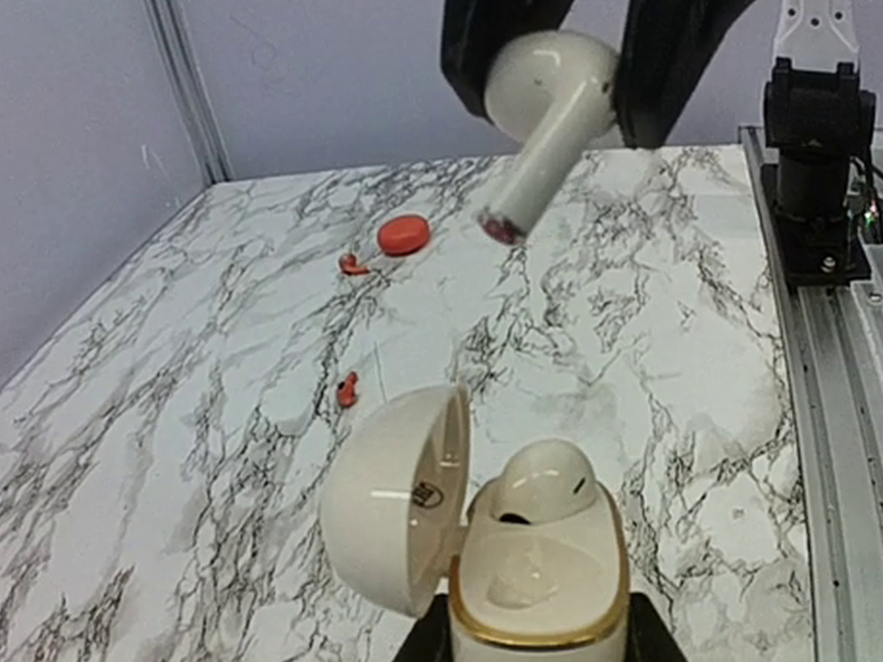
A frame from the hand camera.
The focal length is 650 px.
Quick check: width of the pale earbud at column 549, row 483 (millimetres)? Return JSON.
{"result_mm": 16}
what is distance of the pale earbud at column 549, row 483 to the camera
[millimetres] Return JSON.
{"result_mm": 94}
